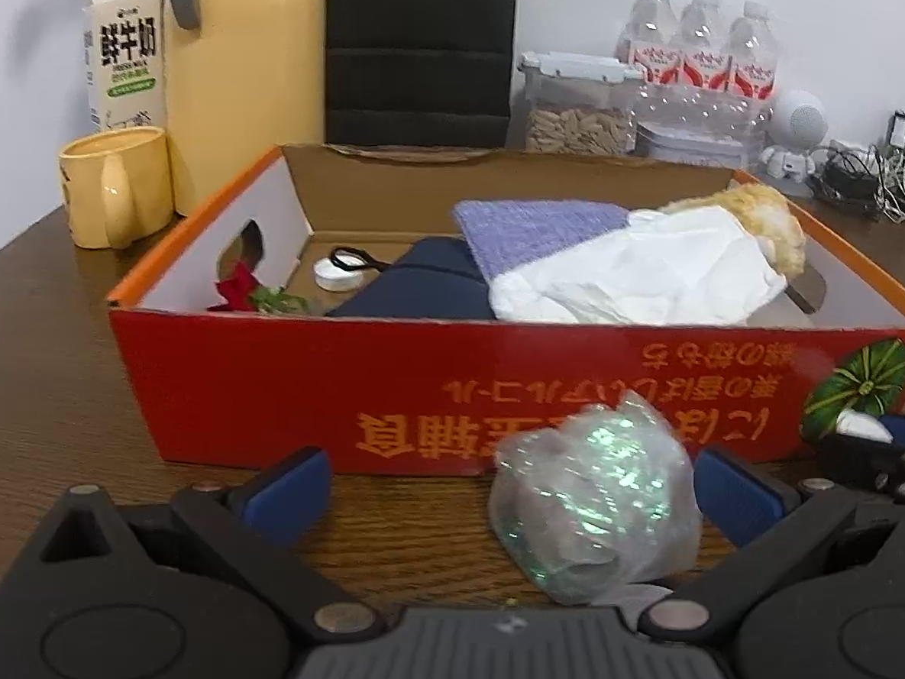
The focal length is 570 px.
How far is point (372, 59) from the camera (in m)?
0.495
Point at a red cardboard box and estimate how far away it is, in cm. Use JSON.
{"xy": [401, 398], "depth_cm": 17.9}
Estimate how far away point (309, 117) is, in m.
0.423
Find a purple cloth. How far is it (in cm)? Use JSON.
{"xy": [507, 236], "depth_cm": 26.1}
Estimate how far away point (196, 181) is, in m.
0.391
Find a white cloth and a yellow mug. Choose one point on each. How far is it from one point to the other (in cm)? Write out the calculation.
White cloth: at (690, 266), depth ~ 22.4 cm
Yellow mug: at (112, 173), depth ~ 31.4 cm
Offset in the image plane ~ 35.7 cm
Depth offset = 31.4 - 22.4 = 9.0 cm
Distance = sqrt(offset in the image plane**2 + depth offset**2) = sqrt(35.7**2 + 9.0**2) = 36.8 cm
